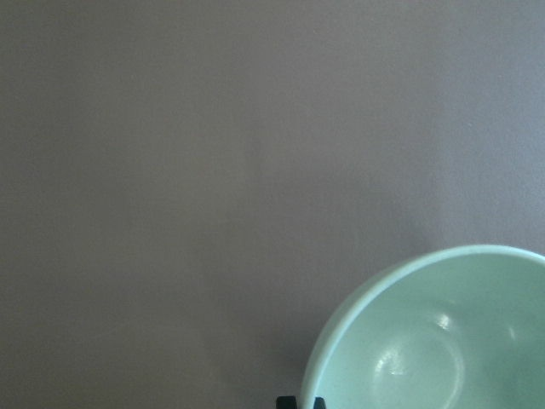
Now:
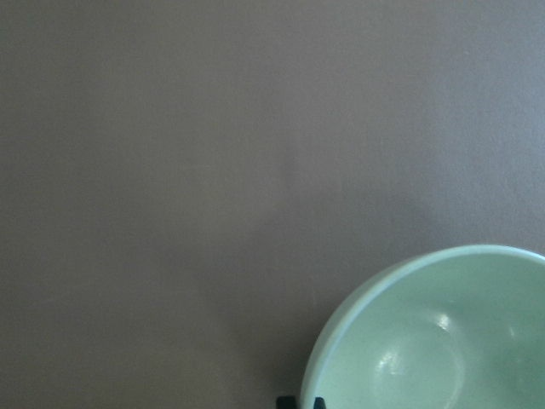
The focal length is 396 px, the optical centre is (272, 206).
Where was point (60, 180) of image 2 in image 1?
[116, 233]
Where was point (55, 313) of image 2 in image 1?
[107, 351]
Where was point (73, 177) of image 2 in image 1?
[127, 231]
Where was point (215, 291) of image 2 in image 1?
[248, 334]
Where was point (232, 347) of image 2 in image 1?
[261, 384]
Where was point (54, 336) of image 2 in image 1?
[105, 371]
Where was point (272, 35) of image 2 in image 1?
[302, 109]
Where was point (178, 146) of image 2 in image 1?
[219, 205]
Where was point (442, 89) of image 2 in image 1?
[448, 158]
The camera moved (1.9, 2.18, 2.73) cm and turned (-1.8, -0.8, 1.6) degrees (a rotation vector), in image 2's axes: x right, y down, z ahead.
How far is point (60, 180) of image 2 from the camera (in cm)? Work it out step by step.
Same point in image 1: (116, 233)
Lens distortion: small
Corrected for the turn = (116, 233) rotated by (1.8, 0.8, -1.6) degrees = (123, 225)
Parallax in x = 123 - 60 = 63 px
Pixels from centre = 123 - 272 = -149 px
Depth = (focal length × move right - pixels from centre × move ahead) / parallax = (396 × 1.9 - (-149) × 2.73) / 63 = (752.4 - (-406.77)) / 63 = 1159.17 / 63 = 18.4 cm
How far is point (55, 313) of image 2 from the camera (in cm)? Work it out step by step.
Same point in image 1: (107, 351)
Lens distortion: small
Corrected for the turn = (107, 351) rotated by (1.8, 0.8, -1.6) degrees = (119, 341)
Parallax in x = 119 - 55 = 64 px
Pixels from centre = 119 - 272 = -153 px
Depth = (focal length × move right - pixels from centre × move ahead) / parallax = (396 × 1.9 - (-153) × 2.73) / 64 = (752.4 - (-417.69)) / 64 = 1170.09 / 64 = 18.3 cm
